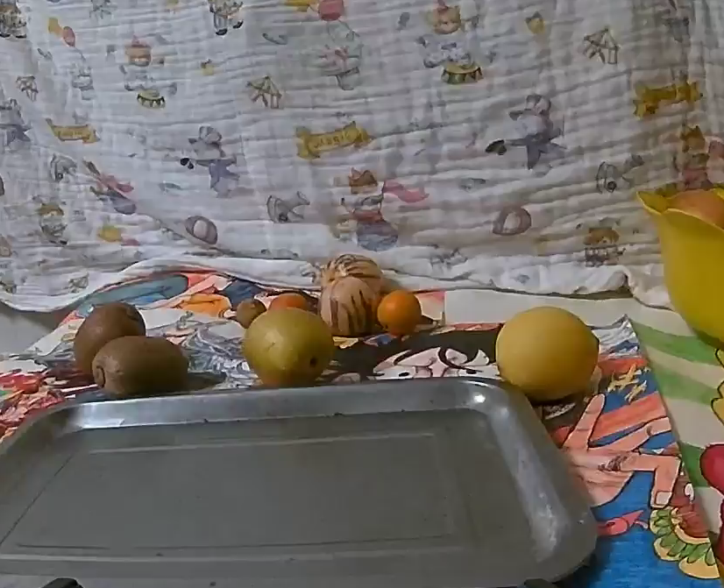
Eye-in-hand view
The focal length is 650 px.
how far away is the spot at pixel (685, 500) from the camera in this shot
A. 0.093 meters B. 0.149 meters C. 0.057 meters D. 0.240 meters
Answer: D. 0.240 meters
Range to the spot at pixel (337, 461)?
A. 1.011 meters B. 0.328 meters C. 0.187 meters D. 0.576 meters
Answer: B. 0.328 meters
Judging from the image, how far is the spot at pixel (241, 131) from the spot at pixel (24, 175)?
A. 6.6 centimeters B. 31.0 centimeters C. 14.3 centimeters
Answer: B. 31.0 centimeters
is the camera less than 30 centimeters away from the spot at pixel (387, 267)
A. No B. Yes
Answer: A. No
